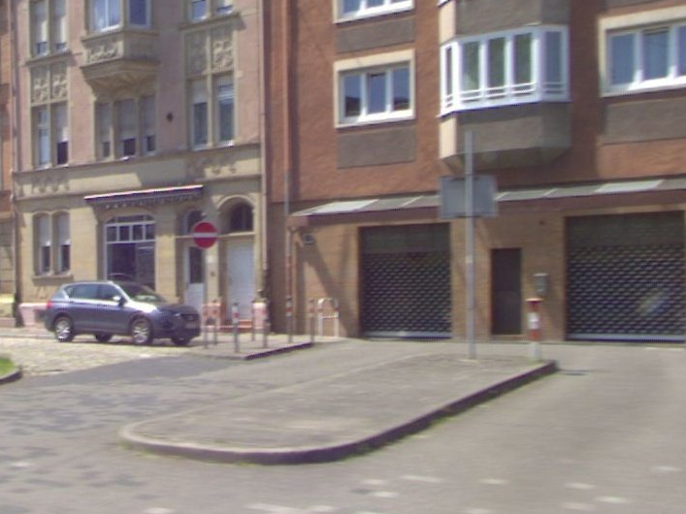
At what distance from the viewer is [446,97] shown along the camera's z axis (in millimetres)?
24955

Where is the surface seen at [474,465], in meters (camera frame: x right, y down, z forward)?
(1.10, 1.74, 8.68)

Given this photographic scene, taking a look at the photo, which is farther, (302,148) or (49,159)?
(49,159)

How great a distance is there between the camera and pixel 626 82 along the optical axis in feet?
78.3

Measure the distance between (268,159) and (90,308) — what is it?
6.45 metres

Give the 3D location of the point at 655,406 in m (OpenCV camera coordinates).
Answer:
(3.70, 1.78, 12.71)

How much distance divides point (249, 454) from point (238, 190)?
19.6 metres

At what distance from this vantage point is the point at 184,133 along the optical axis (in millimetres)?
28261

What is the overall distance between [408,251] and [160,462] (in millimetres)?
17821

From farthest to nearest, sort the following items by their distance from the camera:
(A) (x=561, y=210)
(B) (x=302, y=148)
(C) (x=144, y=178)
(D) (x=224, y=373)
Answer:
(C) (x=144, y=178) → (B) (x=302, y=148) → (A) (x=561, y=210) → (D) (x=224, y=373)

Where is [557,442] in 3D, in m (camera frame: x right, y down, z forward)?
(2.01, 1.74, 9.84)

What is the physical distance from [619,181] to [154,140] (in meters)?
13.0

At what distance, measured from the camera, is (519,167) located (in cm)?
2411

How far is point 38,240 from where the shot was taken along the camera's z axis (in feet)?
102

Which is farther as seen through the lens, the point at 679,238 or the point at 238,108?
the point at 238,108

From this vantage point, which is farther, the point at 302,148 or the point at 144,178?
the point at 144,178

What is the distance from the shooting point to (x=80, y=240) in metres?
30.1

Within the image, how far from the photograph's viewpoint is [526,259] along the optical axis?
79.4ft

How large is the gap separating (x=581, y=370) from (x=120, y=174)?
1681cm

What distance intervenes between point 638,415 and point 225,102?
18.4m

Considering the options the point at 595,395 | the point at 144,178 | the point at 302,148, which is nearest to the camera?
the point at 595,395

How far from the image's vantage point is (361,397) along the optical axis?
1211 centimetres

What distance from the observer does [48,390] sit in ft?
46.4
